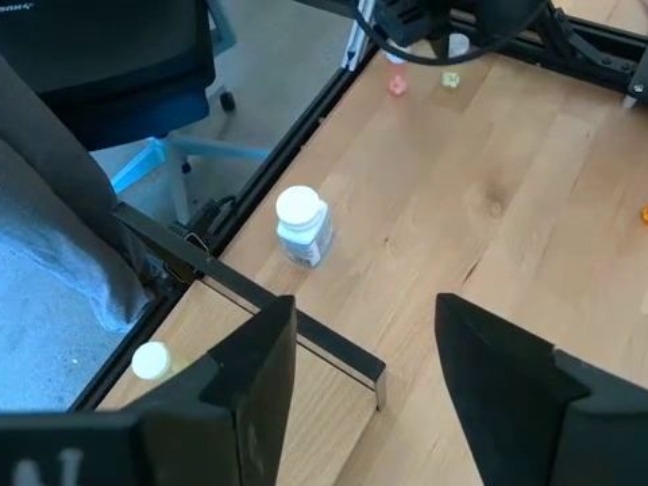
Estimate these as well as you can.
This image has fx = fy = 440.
Query: To stack the cap at column 150, row 359 on top of the small medicine bottle at column 303, row 231, which way across the picture must the cap at column 150, row 359 be moved, left or right?
Result: Right.
Query: If I drag the cap at column 150, row 359 straight toward the small medicine bottle at column 303, row 231, which way does it move in the image, left or right?
Result: Right.
Query: Claim one: the small medicine bottle at column 303, row 231 is bigger than the cap at column 150, row 359. Claim two: the cap at column 150, row 359 is bigger than the small medicine bottle at column 303, row 231. Which claim is false, claim one or claim two?
Result: Claim two.
Query: Which is nearer to bumping into the bottom border of the picture: the small medicine bottle at column 303, row 231 or the cap at column 150, row 359?
Result: The cap.
Query: At the same distance, could all of the cap at column 150, row 359 be captured in a frame sized to just contain the small medicine bottle at column 303, row 231?
Result: Yes.
